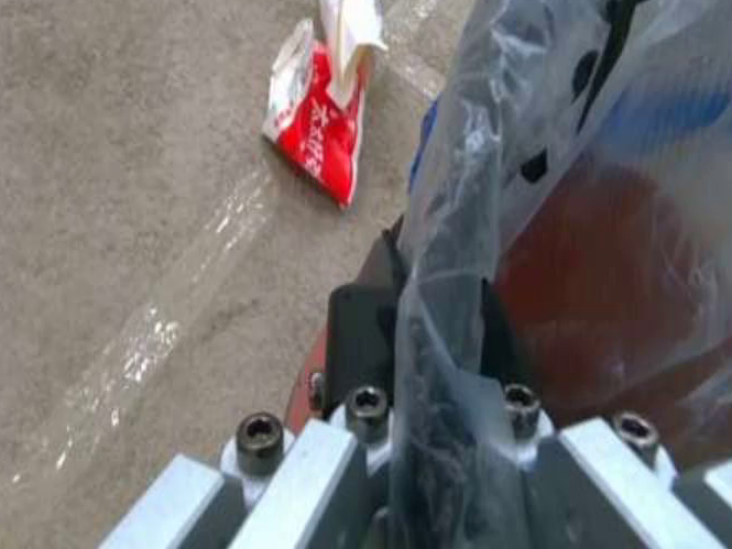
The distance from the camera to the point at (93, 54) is 54.3 centimeters.
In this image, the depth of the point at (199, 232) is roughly 48.8 centimeters.
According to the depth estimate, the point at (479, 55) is 11.2 centimeters from the camera.
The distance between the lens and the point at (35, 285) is 42.9 centimeters.
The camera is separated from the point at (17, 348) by 40.6 centimeters.
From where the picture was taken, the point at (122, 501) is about 38.1 centimeters away.
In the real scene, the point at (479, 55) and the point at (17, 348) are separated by 42.1 centimeters, point to point.
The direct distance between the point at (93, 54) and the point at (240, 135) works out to 16.5 centimeters.
